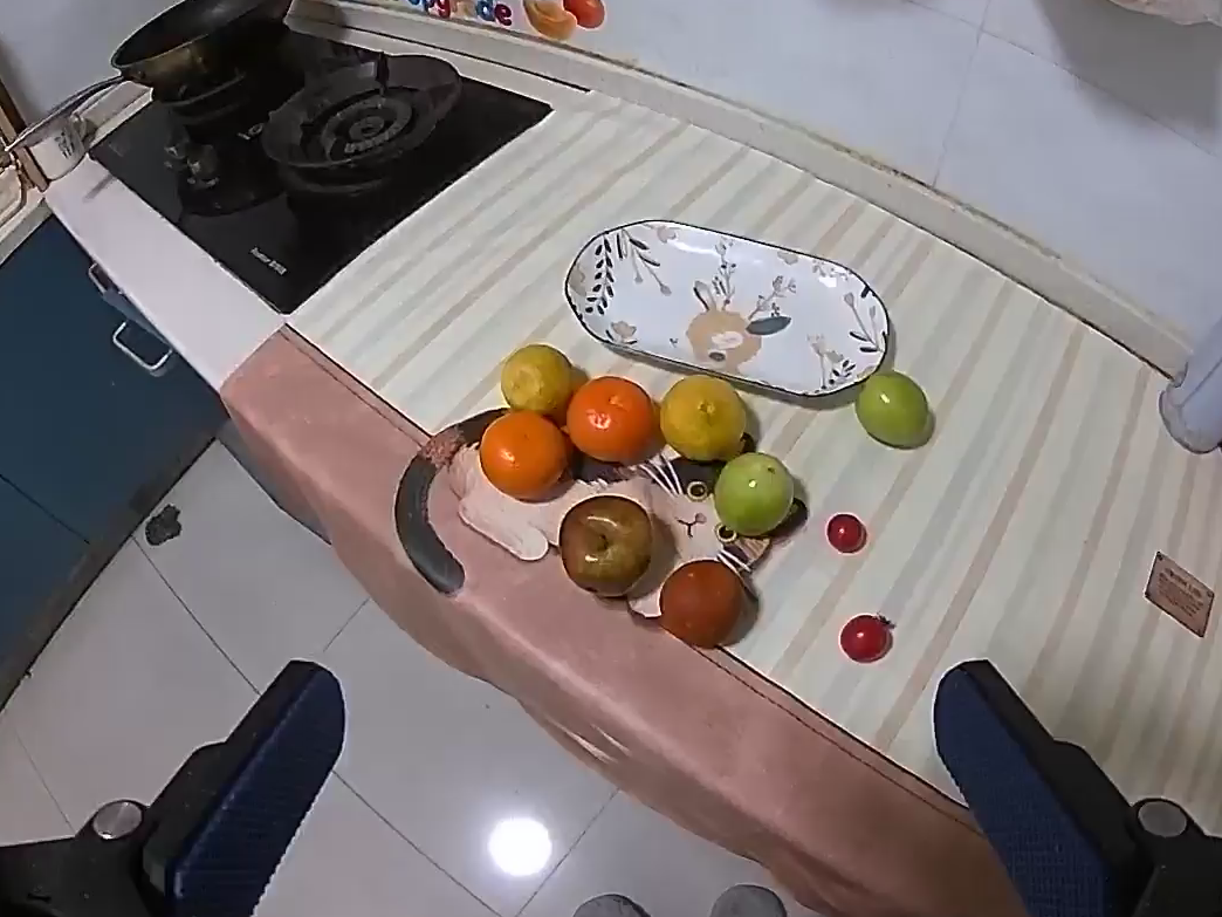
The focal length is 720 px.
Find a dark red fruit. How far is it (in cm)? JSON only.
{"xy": [700, 602], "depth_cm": 43.3}
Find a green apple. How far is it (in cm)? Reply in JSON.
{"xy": [753, 494], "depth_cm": 47.1}
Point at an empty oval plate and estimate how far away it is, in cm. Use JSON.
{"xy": [622, 268], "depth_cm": 62.7}
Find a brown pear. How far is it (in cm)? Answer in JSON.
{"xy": [606, 547], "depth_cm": 44.7}
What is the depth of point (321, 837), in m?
1.049
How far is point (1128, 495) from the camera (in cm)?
51.4
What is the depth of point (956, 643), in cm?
46.0
